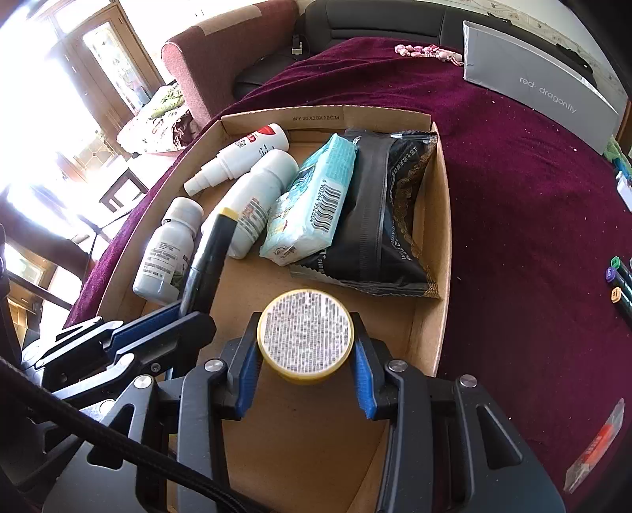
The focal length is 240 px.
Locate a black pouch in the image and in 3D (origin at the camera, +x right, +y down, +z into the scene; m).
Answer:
(379,220), at (0.035, -0.018, 0.108)

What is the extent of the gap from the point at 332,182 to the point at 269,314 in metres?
0.069

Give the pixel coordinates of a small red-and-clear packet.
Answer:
(596,445)

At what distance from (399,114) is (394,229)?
0.107 metres

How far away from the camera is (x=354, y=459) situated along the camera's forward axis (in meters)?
0.092

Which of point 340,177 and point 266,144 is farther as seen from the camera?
point 266,144

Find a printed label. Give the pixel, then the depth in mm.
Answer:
[304,336], 94 mm

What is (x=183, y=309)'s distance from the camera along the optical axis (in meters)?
0.112

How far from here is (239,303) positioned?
0.145 m

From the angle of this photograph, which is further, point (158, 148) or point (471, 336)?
point (158, 148)

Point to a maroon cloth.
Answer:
(514, 197)

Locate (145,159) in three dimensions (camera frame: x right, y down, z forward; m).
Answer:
(-1.505, -0.954, 1.820)

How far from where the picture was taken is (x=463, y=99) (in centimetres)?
20.1

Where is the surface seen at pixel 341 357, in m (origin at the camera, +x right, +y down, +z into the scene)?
(0.014, 0.038, 0.088)

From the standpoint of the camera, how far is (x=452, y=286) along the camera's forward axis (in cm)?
12.6

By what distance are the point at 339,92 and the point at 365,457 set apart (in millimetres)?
342

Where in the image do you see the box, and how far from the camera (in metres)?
[442, 220], 0.111 metres

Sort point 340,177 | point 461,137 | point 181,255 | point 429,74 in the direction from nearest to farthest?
point 340,177
point 181,255
point 461,137
point 429,74

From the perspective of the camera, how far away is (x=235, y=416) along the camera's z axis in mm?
63

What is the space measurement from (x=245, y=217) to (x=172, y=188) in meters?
0.092

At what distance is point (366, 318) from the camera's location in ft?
0.415

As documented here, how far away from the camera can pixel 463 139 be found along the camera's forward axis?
6.91 inches
